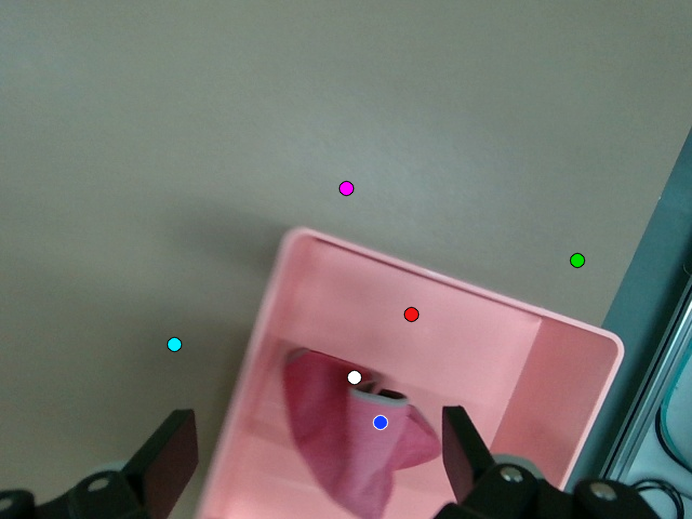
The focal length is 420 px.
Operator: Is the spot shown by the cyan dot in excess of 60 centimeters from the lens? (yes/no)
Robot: No.
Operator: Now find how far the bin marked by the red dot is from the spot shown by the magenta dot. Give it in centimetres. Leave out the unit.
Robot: 12.5
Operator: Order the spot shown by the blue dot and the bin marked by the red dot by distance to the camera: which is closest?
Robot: spot shown by the blue dot
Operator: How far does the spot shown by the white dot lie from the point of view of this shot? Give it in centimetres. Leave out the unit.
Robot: 35.7
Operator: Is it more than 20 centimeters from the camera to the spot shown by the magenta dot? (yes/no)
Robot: Yes.
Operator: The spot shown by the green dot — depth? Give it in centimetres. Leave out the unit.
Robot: 37.1
